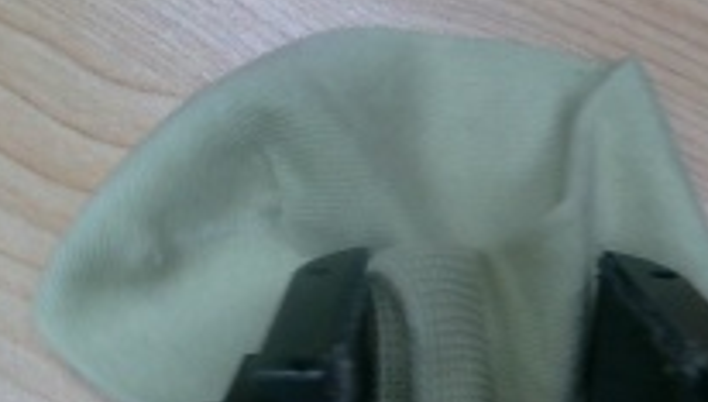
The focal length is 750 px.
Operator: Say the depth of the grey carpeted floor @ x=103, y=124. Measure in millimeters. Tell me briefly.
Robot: This photo doesn't show any grey carpeted floor.
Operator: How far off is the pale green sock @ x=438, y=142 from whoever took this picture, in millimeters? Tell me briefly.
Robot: Looks like 98 mm.
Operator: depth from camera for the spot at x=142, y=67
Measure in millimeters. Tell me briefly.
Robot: Around 127 mm.
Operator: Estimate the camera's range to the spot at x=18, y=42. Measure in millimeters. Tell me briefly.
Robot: Approximately 129 mm.
